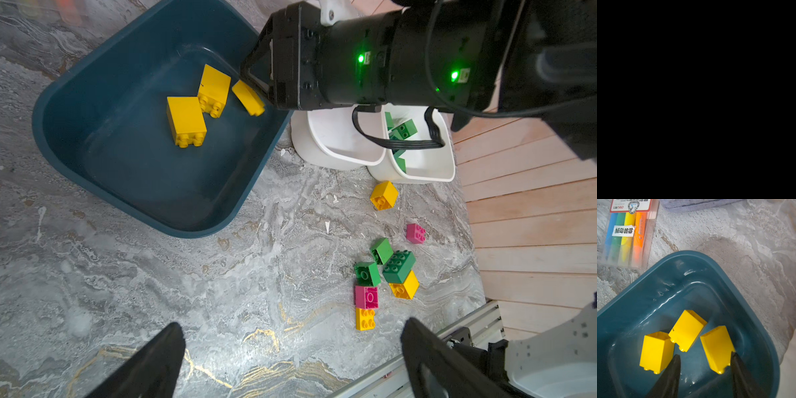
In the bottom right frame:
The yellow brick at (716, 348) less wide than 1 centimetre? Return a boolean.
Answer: False
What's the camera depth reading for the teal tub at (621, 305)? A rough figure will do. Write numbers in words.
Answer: Fourteen centimetres
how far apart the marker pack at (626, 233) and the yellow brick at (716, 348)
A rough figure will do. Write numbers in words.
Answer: Twenty-four centimetres
